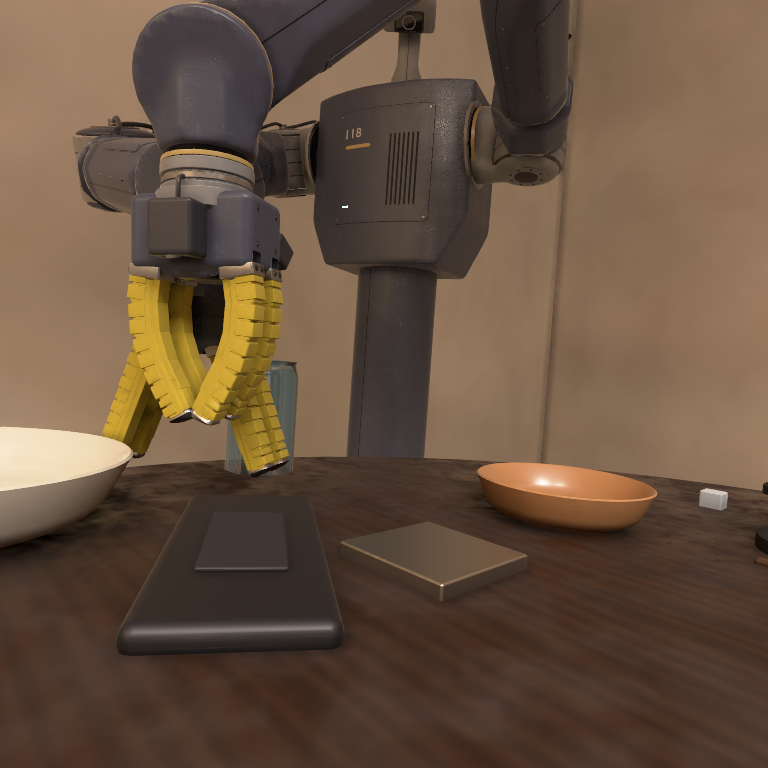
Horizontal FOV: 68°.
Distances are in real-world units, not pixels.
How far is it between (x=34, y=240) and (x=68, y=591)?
127.4 cm

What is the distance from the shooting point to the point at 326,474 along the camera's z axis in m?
0.643

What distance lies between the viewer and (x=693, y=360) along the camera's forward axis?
2463 millimetres

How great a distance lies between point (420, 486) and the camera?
615 millimetres

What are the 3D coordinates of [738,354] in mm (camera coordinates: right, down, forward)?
(1453, -121, 2343)

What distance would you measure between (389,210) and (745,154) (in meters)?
2.106

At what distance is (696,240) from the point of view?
2464mm

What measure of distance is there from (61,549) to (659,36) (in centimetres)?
314.7

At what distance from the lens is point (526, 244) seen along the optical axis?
2.726 m

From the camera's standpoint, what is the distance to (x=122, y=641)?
0.243 metres

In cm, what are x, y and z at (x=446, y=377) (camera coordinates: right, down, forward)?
(26.1, -2.7, 238.7)

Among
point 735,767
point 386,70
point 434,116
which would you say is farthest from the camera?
point 386,70

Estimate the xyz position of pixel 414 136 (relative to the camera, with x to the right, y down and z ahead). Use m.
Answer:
(0.051, -0.414, 0.957)

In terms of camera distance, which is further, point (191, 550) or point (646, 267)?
point (646, 267)

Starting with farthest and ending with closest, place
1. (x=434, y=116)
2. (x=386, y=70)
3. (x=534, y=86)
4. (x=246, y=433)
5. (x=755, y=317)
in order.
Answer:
(x=755, y=317) > (x=386, y=70) > (x=434, y=116) > (x=534, y=86) > (x=246, y=433)

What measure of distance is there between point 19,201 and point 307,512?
125.0 cm

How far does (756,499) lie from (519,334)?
212.0cm

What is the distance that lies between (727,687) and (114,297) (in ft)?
4.911

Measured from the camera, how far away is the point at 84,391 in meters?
1.413

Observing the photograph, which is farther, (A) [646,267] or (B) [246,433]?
(A) [646,267]

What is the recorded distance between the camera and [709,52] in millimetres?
2442

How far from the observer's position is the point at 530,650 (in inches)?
10.71

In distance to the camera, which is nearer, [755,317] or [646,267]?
[755,317]
